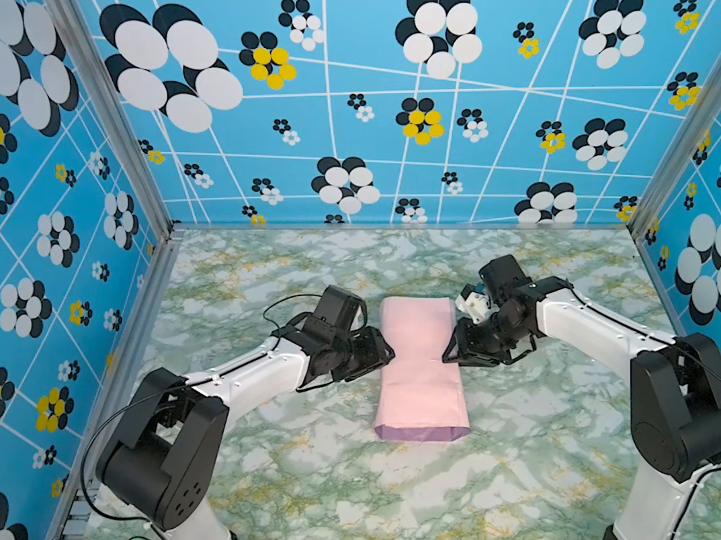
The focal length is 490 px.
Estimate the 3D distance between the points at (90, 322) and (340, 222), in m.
0.60
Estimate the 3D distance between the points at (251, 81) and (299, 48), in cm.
12.0
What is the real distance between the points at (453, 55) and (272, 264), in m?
0.59
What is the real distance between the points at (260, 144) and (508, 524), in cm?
88.5
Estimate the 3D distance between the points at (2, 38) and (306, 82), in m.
0.49
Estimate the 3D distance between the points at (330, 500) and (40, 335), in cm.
55.7
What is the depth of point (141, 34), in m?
0.90
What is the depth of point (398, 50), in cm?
93.4
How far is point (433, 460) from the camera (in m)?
0.87
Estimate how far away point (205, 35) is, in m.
0.90
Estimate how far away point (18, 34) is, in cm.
77.1
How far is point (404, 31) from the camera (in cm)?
90.5
